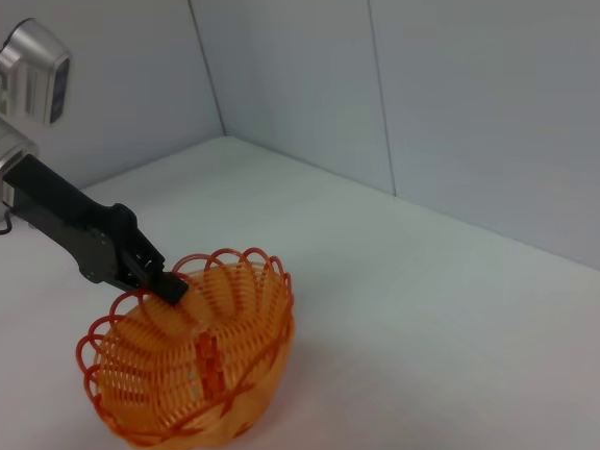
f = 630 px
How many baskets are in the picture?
Just one
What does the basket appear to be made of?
Woven wicker or plastic strips
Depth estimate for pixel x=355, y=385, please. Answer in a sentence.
It's 0.425 m away.
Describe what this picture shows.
A black gripper is at the rim of a tilted orange woven basket with a small red-orange object inside, on a white surface with plain pale walls behind.
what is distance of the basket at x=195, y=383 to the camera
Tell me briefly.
Roughly 0.427 m from the viewpoint.
